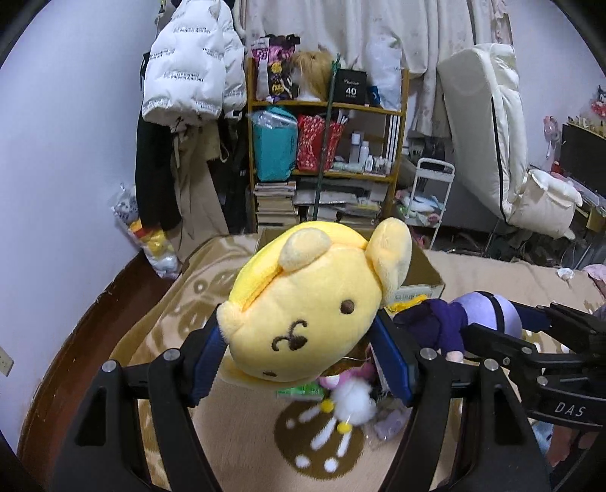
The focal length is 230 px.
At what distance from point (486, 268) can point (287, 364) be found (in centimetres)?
63.0

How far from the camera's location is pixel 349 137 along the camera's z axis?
107.4 cm

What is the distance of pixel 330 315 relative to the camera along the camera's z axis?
0.276 ft

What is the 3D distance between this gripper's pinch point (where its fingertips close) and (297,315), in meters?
0.048

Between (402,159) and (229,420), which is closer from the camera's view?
(229,420)

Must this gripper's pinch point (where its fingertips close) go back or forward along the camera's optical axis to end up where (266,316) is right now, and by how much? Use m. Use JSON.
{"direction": "back", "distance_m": 0.045}

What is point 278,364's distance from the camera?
8.6cm

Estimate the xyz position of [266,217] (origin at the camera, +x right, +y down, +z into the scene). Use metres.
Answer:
(-0.163, -0.142, 1.135)

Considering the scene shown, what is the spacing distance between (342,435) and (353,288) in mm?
235

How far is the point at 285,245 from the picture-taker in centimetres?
8.7

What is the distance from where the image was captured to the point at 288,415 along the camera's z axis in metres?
0.223

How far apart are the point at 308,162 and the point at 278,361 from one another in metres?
0.999

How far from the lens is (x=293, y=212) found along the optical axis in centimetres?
112.3

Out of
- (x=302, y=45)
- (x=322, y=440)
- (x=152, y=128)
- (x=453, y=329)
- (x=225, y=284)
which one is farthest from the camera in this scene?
(x=302, y=45)

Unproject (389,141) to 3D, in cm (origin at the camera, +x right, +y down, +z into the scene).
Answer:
(47.6, -55.5, 108.7)

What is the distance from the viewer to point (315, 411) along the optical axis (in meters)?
0.227

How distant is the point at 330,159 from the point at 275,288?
100.4cm

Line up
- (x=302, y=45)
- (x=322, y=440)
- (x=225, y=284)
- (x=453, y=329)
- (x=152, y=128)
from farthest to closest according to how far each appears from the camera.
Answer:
(x=302, y=45)
(x=152, y=128)
(x=225, y=284)
(x=322, y=440)
(x=453, y=329)

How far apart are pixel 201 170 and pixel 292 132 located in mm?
424

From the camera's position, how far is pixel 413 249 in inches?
13.54

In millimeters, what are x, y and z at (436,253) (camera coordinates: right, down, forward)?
(349, 19, 525)

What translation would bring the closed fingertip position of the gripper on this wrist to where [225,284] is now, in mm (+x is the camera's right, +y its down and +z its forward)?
(-138, 37, 290)

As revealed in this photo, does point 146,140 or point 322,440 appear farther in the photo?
point 146,140

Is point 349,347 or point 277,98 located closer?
point 349,347

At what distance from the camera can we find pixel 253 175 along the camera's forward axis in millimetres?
1021

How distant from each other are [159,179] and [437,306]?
3.139ft

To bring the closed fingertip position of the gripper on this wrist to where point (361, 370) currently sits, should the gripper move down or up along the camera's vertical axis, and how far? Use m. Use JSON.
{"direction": "down", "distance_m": 0.113}
